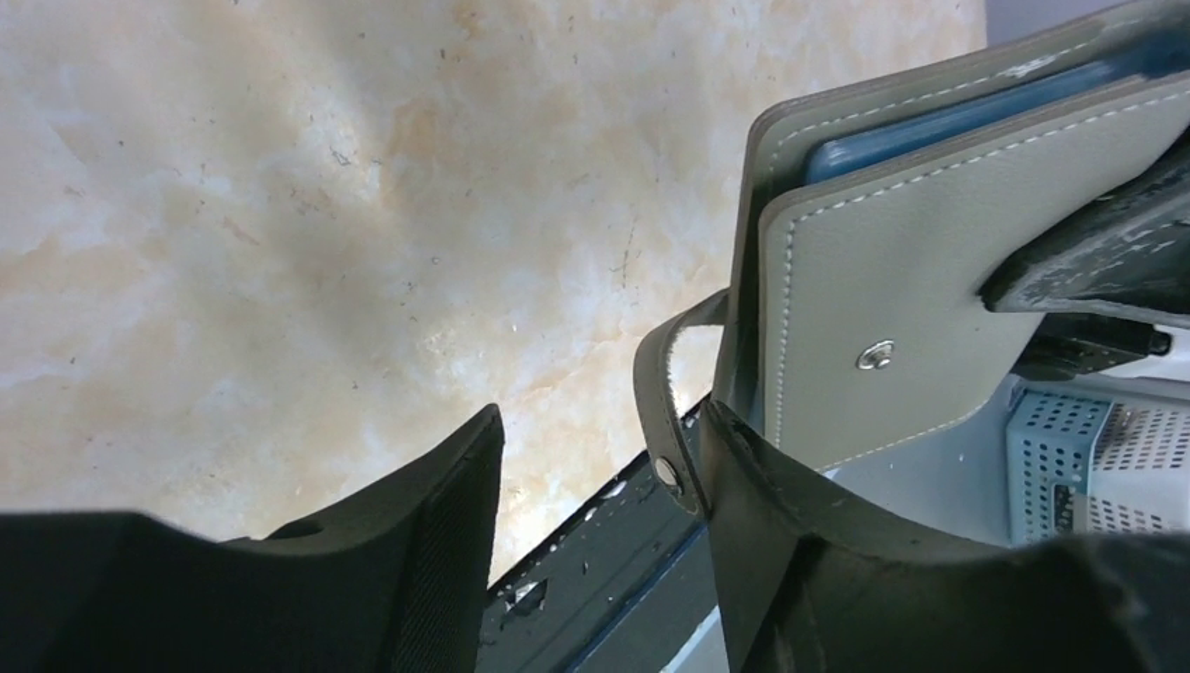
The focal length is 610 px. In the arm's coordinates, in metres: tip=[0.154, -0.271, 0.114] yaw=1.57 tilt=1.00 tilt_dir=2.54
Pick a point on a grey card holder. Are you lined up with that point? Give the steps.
Grey card holder: pixel (869, 354)
Spot straight below the gripper: (604, 415)
Gap right in the picture ≈ 0.023 m
Gap up in the picture ≈ 0.018 m
Picture right, in the arm's axes = (cos(yaw), sin(yaw)) = (cos(1.57), sin(1.57)) = (0.001, 1.000)
Picture up, in the arm's axes = (-sin(yaw), cos(yaw)) = (-1.000, 0.001)
Move = gap right × picture right + gap up × picture up = 0.023 × (0.001, 1.000) + 0.018 × (-1.000, 0.001) = (-0.018, 0.023) m
Goal = tip + move = (0.154, -0.271) + (-0.018, 0.023) = (0.136, -0.248) m
Distance to move = √((-0.018)² + 0.023²) = 0.029 m
Lined up (within 0.02 m)? 0.029 ≥ 0.02, so no
